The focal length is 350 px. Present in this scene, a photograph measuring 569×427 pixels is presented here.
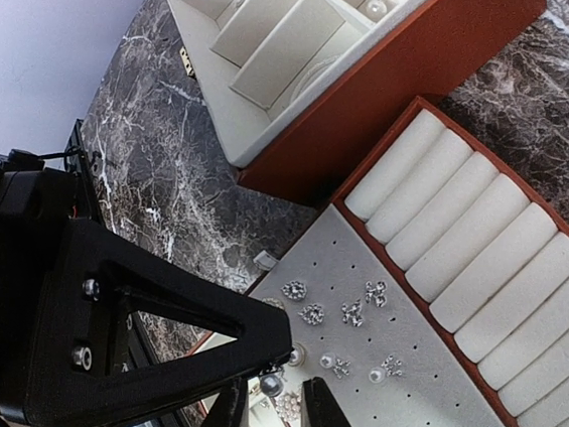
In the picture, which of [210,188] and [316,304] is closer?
[316,304]

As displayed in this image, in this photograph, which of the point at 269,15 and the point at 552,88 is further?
the point at 269,15

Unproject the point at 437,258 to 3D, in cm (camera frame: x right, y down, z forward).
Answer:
(5.9, 1.7, 12.3)

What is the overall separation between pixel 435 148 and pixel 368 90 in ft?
0.119

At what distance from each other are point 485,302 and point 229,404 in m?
0.094

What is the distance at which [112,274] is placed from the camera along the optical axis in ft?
0.333

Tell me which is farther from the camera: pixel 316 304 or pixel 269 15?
pixel 269 15

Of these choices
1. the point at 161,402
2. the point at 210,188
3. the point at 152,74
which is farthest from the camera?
the point at 152,74

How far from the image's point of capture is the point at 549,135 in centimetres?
11.7

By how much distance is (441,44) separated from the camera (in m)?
0.121

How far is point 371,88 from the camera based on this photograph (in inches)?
5.08

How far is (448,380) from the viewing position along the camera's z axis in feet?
0.360

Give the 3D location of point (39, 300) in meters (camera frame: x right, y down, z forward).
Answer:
(-0.070, 0.025, 0.079)

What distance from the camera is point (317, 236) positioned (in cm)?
15.9

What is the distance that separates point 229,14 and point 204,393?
11.94 inches

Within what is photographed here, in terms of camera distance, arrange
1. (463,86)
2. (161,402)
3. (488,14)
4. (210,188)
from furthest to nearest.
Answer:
(210,188), (463,86), (488,14), (161,402)

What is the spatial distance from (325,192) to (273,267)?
48 millimetres

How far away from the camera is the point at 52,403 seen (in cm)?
6.3

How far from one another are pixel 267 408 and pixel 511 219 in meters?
0.164

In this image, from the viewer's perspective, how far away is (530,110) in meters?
0.123

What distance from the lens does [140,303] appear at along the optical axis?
11.4 centimetres

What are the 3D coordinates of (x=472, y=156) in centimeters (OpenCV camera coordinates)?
(7.4, -2.2, 12.1)
